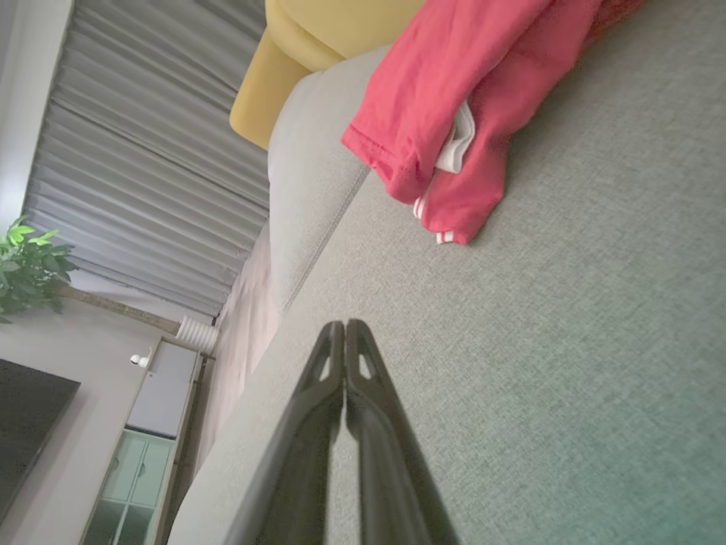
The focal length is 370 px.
Prompt: Using depth, how far is the leafy plant at pixel (20, 266) from the pleated grey curtain at pixel (144, 174)? Reply in plain English.
Response: Straight-line distance, the leafy plant at pixel (20, 266) to the pleated grey curtain at pixel (144, 174): 1.29 m.

Prompt: From this vantage point, how far off is the pleated grey curtain at pixel (144, 174)? Use a full sentence.
Response: The distance between the lens and the pleated grey curtain at pixel (144, 174) is 3.43 m.

Prompt: For this photo, is the garment at pixel (454, 113) or the leafy plant at pixel (20, 266) closer to the camera? Use a full sentence.
Response: Measured from the camera, the closer of the garment at pixel (454, 113) and the leafy plant at pixel (20, 266) is the garment.

Prompt: Of point (116, 250) and point (228, 346), which one is farther from the camera? Use a full sentence.
Response: Between point (228, 346) and point (116, 250), the more distant from the lens is point (116, 250).

